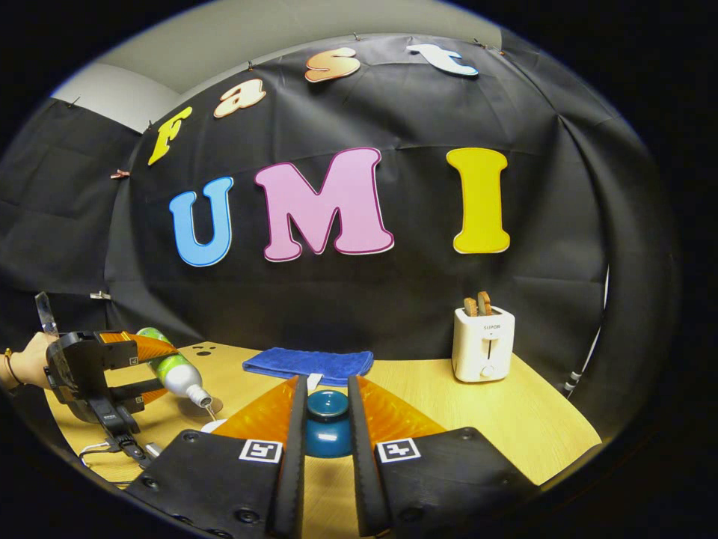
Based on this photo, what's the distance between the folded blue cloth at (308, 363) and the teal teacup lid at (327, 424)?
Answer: 57.0 centimeters
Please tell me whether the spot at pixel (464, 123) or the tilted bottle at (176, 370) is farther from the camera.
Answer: The spot at pixel (464, 123)
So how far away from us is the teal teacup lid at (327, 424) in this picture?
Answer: 9.4 centimeters
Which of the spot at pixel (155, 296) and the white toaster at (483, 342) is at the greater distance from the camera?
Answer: The spot at pixel (155, 296)
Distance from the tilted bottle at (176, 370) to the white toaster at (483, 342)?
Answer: 51.7 centimeters
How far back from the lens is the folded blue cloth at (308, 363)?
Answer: 60.9 centimeters
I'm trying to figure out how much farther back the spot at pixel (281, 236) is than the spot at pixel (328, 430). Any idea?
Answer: 56.6 centimeters
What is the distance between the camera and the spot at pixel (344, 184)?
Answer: 60.4 centimeters
